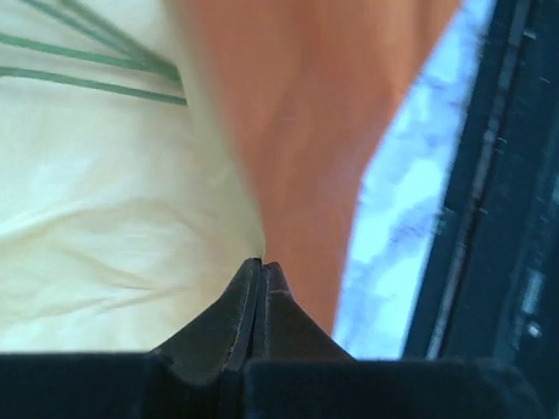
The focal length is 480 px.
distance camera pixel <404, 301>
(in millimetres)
Approximately 368 millimetres.
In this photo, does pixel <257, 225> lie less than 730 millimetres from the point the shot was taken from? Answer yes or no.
yes
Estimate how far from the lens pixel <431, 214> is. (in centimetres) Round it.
It's 36 centimetres away.
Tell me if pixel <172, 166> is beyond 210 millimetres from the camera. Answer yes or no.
yes
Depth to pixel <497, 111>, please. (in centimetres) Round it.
It's roughly 36 centimetres from the lens.
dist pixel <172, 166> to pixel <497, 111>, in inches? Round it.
~10 inches
